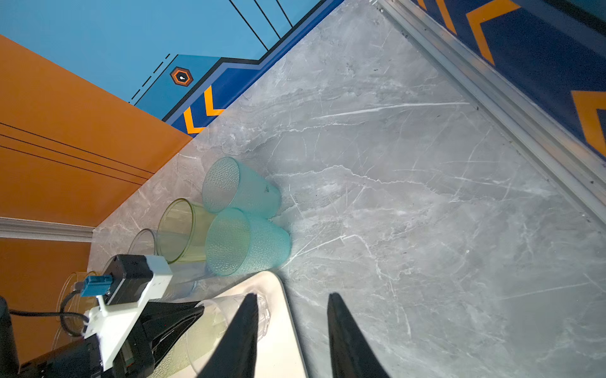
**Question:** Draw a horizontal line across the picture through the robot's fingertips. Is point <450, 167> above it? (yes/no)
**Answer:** Yes.

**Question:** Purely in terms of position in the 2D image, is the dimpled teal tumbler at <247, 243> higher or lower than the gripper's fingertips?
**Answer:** Higher.

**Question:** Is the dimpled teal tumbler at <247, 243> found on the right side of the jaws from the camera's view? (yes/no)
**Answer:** No.

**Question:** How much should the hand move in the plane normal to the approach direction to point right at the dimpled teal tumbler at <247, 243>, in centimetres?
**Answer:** 5.5 left, 8.5 down

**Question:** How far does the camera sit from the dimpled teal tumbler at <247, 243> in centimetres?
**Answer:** 25.0

